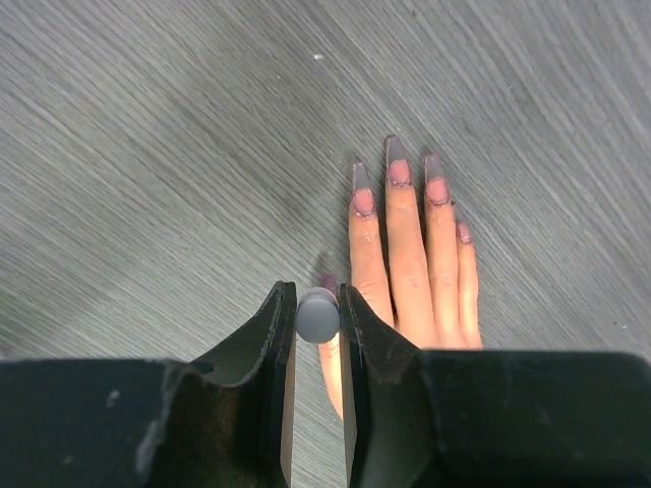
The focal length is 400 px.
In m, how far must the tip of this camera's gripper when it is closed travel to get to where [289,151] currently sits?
0.070

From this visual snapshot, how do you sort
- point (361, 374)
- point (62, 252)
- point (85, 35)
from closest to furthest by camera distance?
point (361, 374) → point (85, 35) → point (62, 252)

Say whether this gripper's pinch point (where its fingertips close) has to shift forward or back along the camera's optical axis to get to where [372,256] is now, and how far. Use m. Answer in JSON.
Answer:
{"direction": "forward", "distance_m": 0.033}

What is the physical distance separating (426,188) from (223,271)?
10.7 centimetres

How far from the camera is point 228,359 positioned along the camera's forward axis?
0.078 meters

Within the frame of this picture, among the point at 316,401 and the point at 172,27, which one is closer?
the point at 172,27

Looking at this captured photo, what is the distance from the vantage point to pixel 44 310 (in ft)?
0.643

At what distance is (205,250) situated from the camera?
0.194m

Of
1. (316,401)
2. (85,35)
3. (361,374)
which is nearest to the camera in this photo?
(361,374)

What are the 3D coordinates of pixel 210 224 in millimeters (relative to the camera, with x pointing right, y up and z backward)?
(-55, 10, -189)

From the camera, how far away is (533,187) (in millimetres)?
201

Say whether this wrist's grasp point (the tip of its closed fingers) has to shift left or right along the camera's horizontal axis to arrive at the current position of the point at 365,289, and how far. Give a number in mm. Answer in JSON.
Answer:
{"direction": "right", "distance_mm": 22}

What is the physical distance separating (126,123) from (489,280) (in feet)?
0.640

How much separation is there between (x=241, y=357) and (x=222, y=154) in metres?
0.121

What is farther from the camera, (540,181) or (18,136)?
(540,181)

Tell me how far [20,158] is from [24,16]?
55 millimetres

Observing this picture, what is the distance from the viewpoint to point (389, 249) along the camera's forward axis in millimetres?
187

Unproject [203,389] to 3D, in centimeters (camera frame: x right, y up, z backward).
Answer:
(-1.2, -1.4, -3.8)

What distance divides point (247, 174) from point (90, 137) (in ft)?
0.223

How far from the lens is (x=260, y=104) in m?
0.172

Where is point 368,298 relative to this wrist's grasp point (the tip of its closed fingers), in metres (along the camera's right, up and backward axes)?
(0.023, -0.006, -0.038)

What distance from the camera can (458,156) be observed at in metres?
0.191

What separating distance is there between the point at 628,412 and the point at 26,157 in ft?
0.695

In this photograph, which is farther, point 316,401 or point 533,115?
point 316,401

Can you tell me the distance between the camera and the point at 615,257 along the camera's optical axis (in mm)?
223

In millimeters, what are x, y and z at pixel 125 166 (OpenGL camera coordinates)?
(-89, 35, -175)

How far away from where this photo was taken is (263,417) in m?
0.052
